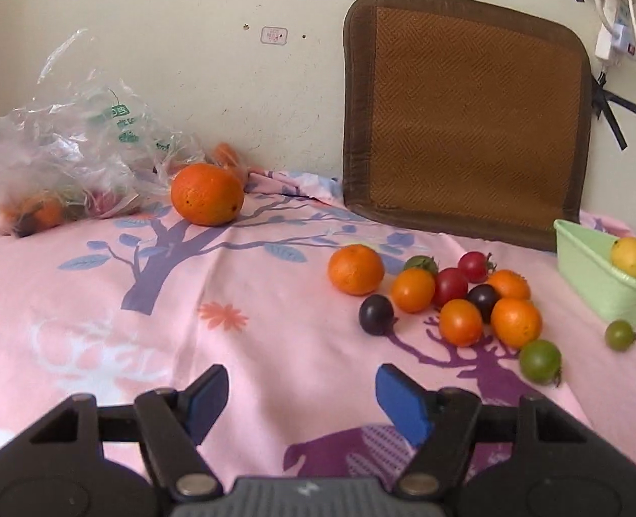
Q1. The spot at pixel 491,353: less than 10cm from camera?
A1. No.

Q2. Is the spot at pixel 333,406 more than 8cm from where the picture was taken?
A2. Yes.

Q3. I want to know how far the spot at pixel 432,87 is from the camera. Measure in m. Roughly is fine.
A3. Close to 0.46m.

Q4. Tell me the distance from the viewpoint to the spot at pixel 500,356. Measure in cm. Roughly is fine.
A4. About 23cm from the camera.

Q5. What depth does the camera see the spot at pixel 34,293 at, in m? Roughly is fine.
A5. The spot at pixel 34,293 sits about 0.22m away.

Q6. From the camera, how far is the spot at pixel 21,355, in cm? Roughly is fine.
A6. Roughly 17cm.

